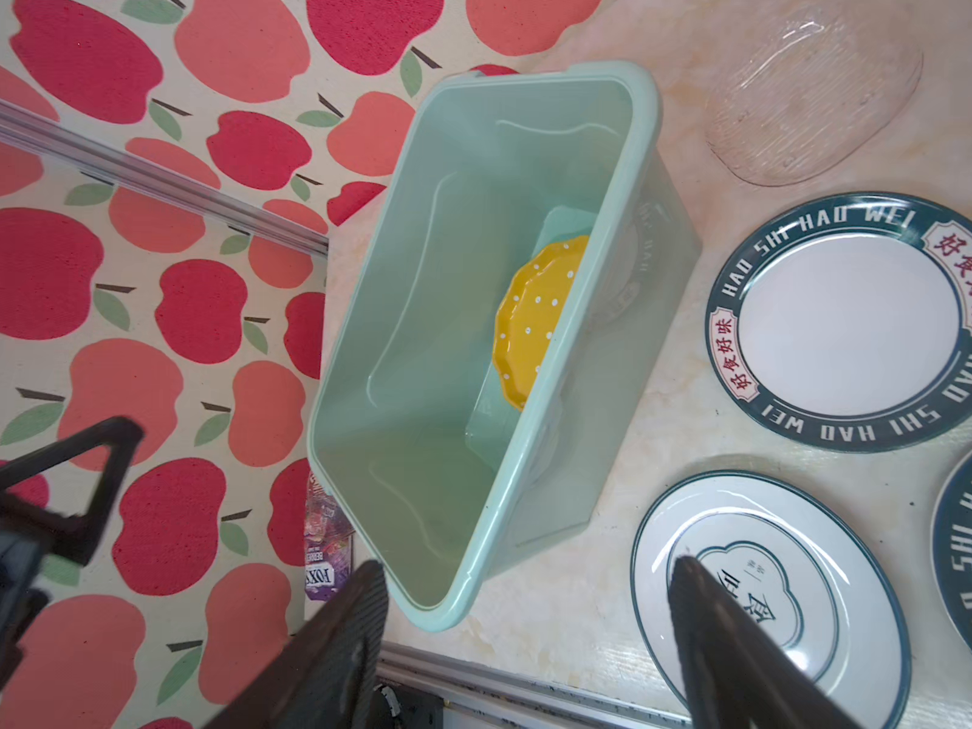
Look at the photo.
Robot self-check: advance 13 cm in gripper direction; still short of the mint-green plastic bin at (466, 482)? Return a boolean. True
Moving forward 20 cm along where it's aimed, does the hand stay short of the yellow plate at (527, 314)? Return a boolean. True
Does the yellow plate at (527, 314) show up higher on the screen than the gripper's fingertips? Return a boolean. True
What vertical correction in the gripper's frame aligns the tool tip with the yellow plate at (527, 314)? Down 9.9 cm
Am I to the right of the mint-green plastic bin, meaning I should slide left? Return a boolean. True
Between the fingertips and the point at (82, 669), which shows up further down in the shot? The point at (82, 669)
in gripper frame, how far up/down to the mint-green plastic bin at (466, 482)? Down 23.7 cm
